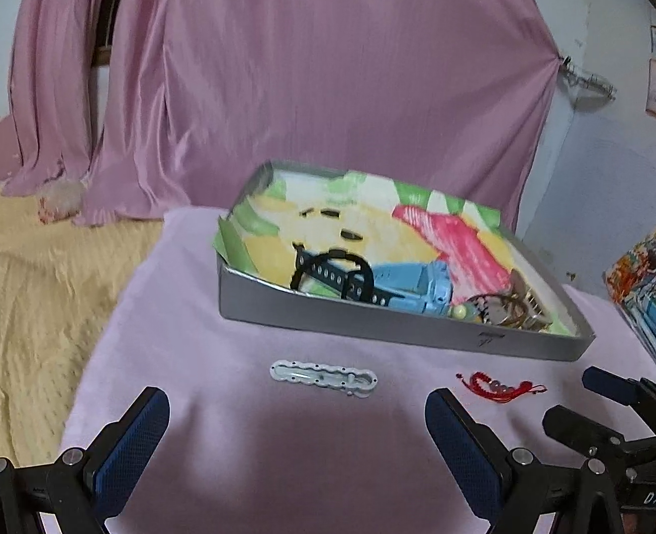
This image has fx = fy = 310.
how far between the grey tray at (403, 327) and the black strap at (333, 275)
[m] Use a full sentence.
The estimated distance from the black strap at (333, 275) to the grey tray at (403, 327) is 0.062 meters.
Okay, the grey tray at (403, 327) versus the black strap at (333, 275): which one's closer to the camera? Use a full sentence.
Weighing the grey tray at (403, 327) against the black strap at (333, 275) for camera distance, the nearer is the grey tray.
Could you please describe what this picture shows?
A grey tray lined with a colourful picture and holding a blue watch and other small accessories sits on a pale purple cloth, with a white decorated strip and a red bracelet in front of it, pink curtains behind, and black gripper fingers at the lower edges.
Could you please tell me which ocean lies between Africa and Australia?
The Indian Ocean lies between Africa and Australia.
